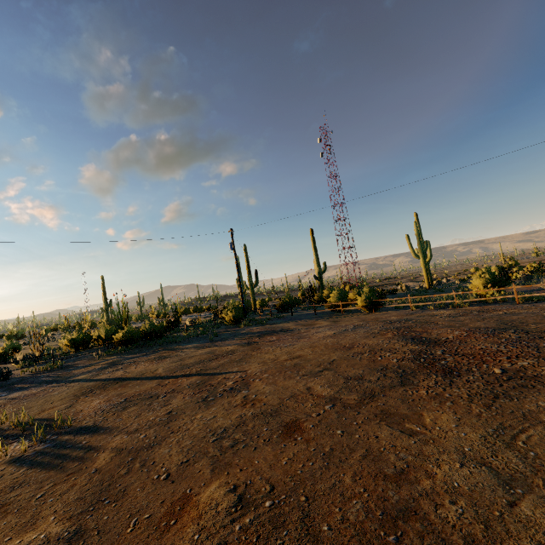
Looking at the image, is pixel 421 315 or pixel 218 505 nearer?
pixel 218 505

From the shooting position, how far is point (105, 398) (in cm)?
786

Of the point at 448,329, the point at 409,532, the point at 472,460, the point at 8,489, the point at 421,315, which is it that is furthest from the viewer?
the point at 421,315

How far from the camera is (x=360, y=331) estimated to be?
452 inches

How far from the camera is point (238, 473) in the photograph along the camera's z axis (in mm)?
3584

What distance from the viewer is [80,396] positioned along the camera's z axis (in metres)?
8.62

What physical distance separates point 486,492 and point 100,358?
711 inches

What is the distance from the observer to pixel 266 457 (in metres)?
3.84

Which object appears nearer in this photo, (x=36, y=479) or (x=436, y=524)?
(x=436, y=524)

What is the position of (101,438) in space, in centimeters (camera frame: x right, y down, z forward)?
(-334, 325, 532)

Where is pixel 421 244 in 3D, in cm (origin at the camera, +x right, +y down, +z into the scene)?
(1770, -328, 3228)

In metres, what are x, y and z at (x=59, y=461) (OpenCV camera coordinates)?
(-3.68, 3.27, 4.71)

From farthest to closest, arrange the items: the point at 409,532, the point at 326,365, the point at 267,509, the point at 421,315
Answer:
the point at 421,315 > the point at 326,365 > the point at 267,509 > the point at 409,532

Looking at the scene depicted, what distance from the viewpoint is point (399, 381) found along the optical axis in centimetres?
564

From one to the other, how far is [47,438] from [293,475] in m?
5.61

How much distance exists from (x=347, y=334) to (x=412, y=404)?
22.0 feet

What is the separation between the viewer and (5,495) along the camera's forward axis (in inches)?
157

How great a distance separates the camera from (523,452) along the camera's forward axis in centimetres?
315

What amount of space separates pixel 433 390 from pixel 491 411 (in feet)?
3.15

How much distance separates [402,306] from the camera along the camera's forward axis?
18.3 metres

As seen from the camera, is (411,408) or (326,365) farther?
(326,365)

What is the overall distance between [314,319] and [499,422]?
16003mm

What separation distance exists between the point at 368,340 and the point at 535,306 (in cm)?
835
